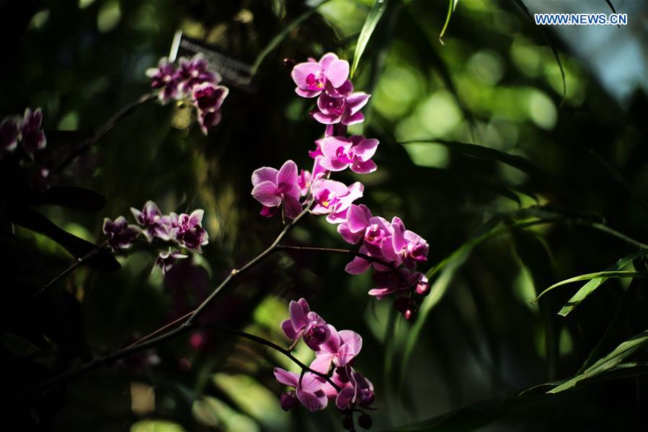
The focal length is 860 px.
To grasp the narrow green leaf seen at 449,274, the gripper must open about 21 millimetres.
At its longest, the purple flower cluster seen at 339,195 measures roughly 231 millimetres.
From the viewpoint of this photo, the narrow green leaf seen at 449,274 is 988 millimetres away.
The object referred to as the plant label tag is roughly 97 millimetres long.
